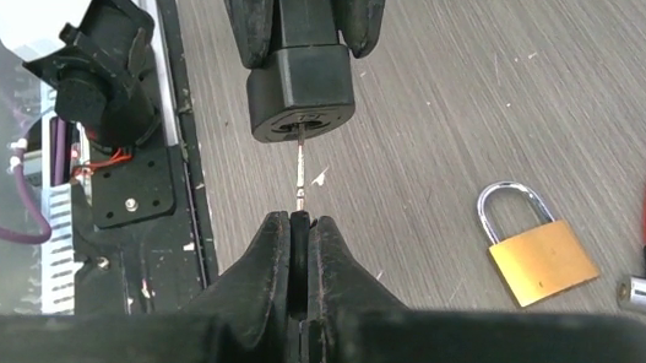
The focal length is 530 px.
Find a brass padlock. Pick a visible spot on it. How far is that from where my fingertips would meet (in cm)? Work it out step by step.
Where the fingertips would meet: at (297, 226), depth ≈ 14.9 cm
Brass padlock: at (543, 263), depth ≈ 39.8 cm
Forward = object depth − fingertip depth = 39.8 − 14.9 = 24.9 cm
Right of the fingertips ≈ 18.0 cm
Down from the fingertips ≈ 5.8 cm
Total distance = √(forward² + right² + down²) = √(24.9² + 18.0² + 5.8²) = 31.3 cm
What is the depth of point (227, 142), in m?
0.490
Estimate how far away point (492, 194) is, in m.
0.446
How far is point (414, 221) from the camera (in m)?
0.438
